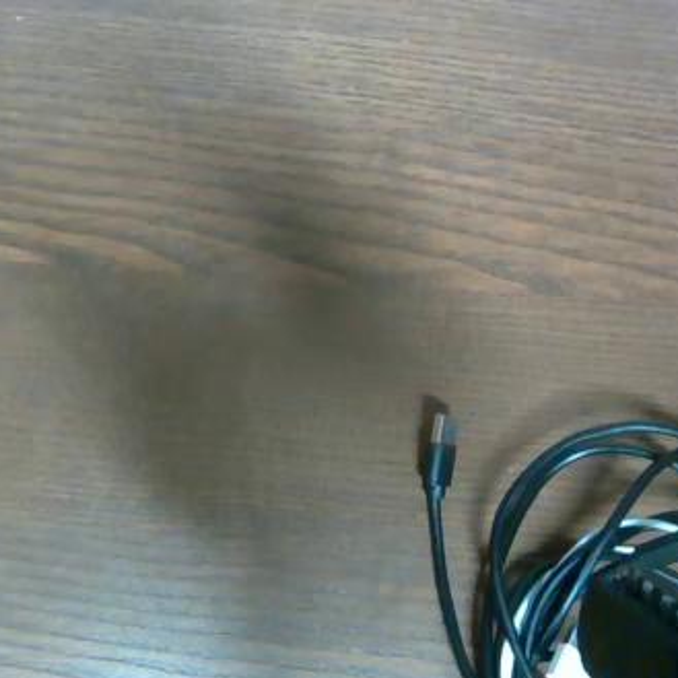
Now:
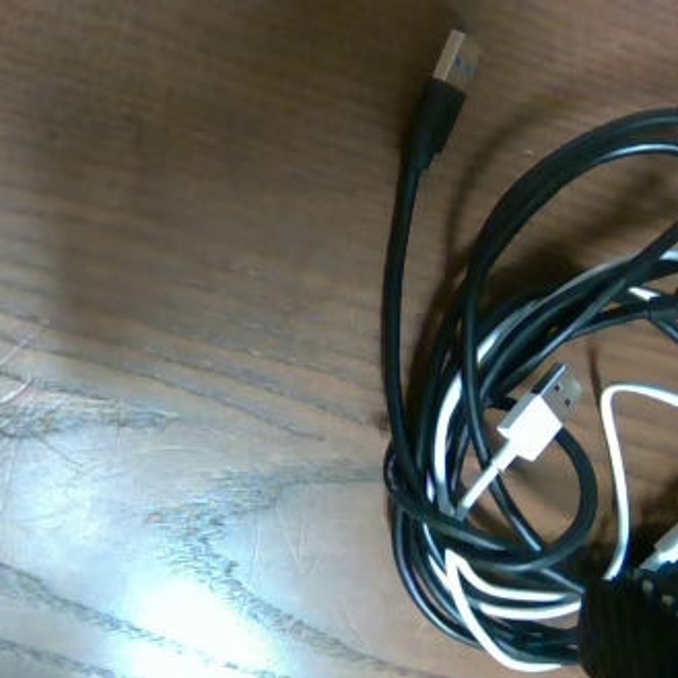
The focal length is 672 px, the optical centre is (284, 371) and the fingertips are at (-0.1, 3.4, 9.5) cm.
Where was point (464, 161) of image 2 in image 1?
[469, 485]
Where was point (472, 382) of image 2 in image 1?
[517, 643]
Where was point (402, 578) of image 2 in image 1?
out of view
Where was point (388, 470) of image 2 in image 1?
out of view
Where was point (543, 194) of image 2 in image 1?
[528, 498]
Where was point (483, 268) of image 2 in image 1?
[500, 557]
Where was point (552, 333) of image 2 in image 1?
[564, 594]
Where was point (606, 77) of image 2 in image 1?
[548, 412]
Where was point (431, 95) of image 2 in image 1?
[433, 453]
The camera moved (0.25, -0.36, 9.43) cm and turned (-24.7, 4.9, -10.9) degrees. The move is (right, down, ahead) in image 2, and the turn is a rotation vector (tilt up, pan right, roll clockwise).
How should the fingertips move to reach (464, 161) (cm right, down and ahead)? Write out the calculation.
Same point in image 1: (469, 485)
Lens distortion: small
With the camera's turn undone = (469, 485) rotated by (24.7, -4.9, 10.9) degrees = (413, 220)
Disparity in y = 220 − 161 = 59 px
Pixels from centre = 220 − 371 = -151 px
Depth = (focal length × move down − pixels from centre × move ahead) ÷ disparity = (672 × (-0.36) − (-151) × 9.43) ÷ 59 = (-241.92 − (-1423.93)) ÷ 59 = 1182.01 ÷ 59 = 20.0 cm
Right of the camera = (x − centre x) × depth ÷ focal length = (464 − 284) × 20.0 ÷ 672 = 5.4 cm
Down from the camera = (y − centre y) × depth ÷ focal length = (161 − 371) × 20.0 ÷ 672 = -6.2 cm
From the fingertips = (right, down, depth) − fingertips = (5.4, -6.2, 20.0) − (-0.1, 3.4, 9.5) = (5.5, -9.6, 10.5) cm
Between the fingers? no
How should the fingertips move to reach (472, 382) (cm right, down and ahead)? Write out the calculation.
Same point in image 1: (517, 643)
Lens distortion: small
With the camera's turn undone = (517, 643) rotated by (24.7, -4.9, 10.9) degrees = (414, 368)
Disparity in x = 414 − 472 = -58 px
Pixels from centre = 414 − 284 = 130 px
Depth = (focal length × move right − pixels from centre × move ahead) ÷ disparity = (672 × 0.25 − 130 × 9.43) ÷ (-58) = (168 − 1225.9) ÷ (-58) = -1057.9 ÷ (-58) = 18.2 cm
Right of the camera = (x − centre x) × depth ÷ focal length = (472 − 284) × 18.2 ÷ 672 = 5.1 cm
Down from the camera = (y − centre y) × depth ÷ focal length = (382 − 371) × 18.2 ÷ 672 = 0.3 cm
From the fingertips = (right, down, depth) − fingertips = (5.1, 0.3, 18.2) − (-0.1, 3.4, 9.5) = (5.2, -3.1, 8.7) cm
Between the fingers? no
